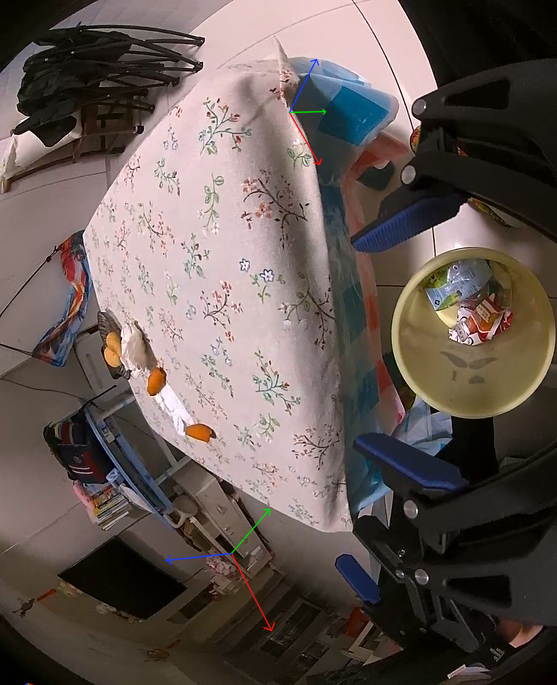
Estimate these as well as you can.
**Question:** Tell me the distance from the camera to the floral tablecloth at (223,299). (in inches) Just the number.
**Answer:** 7.9

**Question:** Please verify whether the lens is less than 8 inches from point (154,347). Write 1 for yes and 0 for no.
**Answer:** 0

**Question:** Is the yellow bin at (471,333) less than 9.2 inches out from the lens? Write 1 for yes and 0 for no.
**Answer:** 0

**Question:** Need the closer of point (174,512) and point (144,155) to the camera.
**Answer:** point (144,155)

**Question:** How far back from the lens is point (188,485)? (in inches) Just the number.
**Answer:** 56.8

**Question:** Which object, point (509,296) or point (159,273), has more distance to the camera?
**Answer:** point (509,296)

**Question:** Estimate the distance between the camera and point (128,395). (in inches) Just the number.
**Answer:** 49.0

